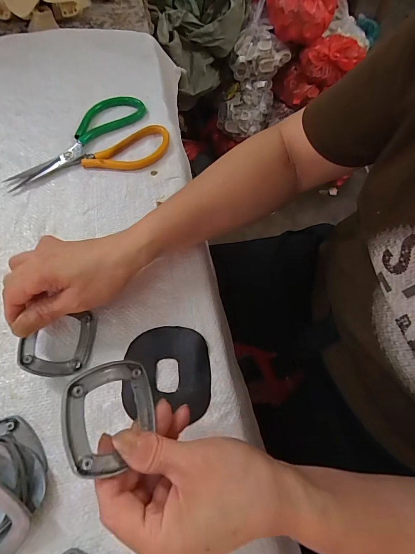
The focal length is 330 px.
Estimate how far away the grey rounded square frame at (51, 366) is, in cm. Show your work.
Opposite edges: (18, 364), (96, 327)
True size ≈ 7.5 cm
Apparent size = √((96 - 18)² + (364 - 327)²) = 86 px
Depth = focal length · true size / apparent size = 330 · 7.5 / 86 = 28.8 cm
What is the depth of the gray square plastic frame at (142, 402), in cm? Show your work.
Opposite edges: (108, 363), (108, 477)
True size ≈ 7.2 cm
Apparent size = 477 - 363 = 114 px
Depth = focal length · true size / apparent size = 330 · 7.2 / 114 = 20.8 cm
